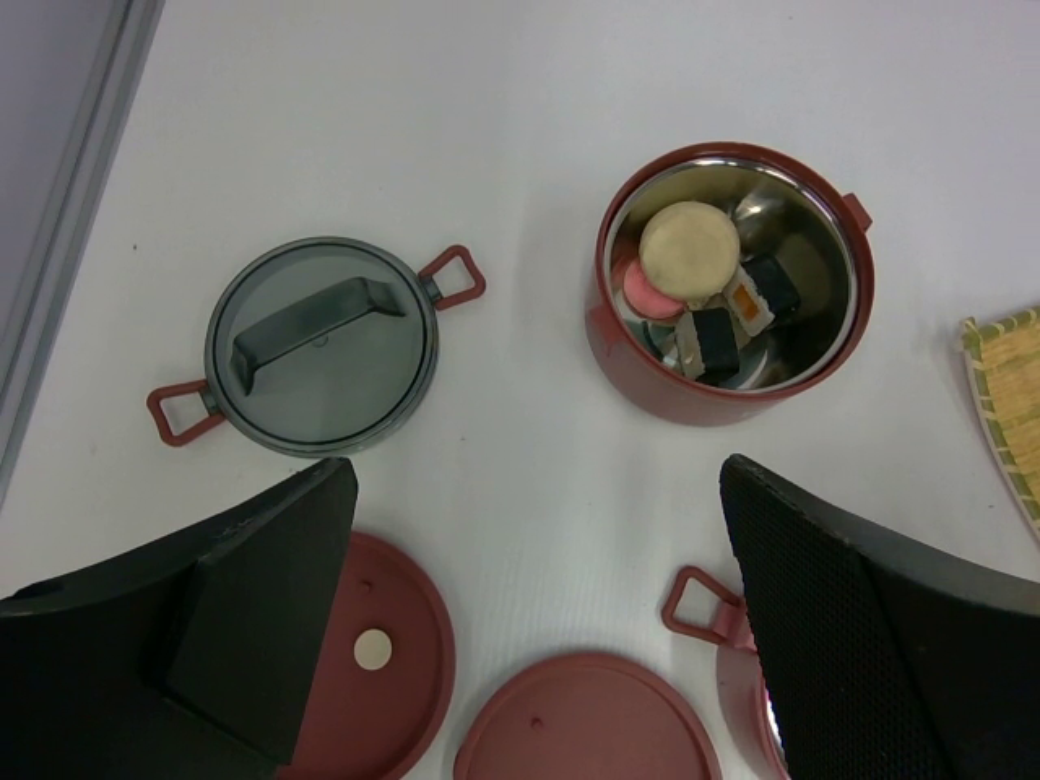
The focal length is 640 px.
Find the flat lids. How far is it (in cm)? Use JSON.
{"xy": [587, 723], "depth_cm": 34.9}
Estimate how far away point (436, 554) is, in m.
0.376
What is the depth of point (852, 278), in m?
0.333
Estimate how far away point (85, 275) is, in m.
0.418
